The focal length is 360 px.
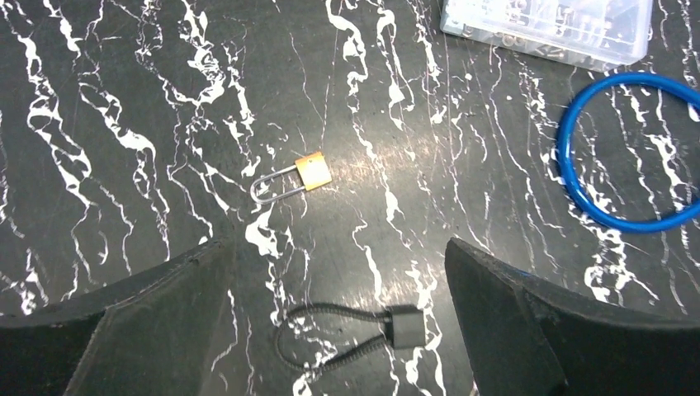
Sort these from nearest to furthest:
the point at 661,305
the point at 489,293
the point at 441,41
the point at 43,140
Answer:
the point at 489,293, the point at 43,140, the point at 441,41, the point at 661,305

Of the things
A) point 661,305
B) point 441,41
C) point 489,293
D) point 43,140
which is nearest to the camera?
point 489,293

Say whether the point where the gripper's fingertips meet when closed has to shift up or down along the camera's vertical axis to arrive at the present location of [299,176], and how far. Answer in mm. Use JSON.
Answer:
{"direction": "up", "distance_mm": 40}

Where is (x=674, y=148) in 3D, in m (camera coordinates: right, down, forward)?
(0.371, -0.059, 0.395)

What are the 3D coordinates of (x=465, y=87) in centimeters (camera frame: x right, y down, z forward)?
(12.4, -11.6, 36.1)

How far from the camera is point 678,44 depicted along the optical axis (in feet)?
1.31

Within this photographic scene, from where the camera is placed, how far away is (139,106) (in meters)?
0.32

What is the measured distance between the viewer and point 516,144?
0.37 meters

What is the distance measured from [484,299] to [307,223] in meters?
0.24

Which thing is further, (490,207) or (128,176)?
(490,207)

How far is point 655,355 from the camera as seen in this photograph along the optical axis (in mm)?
51

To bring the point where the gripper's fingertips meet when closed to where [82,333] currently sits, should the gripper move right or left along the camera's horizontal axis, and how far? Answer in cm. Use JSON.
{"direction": "left", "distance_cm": 4.5}

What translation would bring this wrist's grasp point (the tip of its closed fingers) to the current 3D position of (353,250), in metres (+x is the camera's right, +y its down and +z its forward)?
(0.012, 0.029, 0.189)

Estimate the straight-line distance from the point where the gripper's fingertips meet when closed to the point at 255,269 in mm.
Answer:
197

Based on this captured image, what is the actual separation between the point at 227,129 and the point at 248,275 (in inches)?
5.30

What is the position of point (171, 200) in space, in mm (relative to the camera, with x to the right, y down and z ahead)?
(-153, 0, 316)

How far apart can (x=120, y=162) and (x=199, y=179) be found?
2.69 inches

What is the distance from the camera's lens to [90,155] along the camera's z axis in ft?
1.01

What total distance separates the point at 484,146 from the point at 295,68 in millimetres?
203

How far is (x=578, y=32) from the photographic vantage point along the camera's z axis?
0.34 meters

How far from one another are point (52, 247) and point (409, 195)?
319 millimetres

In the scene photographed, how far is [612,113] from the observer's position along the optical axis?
386 mm

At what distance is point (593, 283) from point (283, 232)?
1.076ft

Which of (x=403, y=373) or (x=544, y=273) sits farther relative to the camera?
(x=544, y=273)

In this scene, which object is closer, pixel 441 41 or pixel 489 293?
pixel 489 293

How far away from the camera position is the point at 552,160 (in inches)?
14.66

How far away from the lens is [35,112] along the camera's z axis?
30.3 centimetres
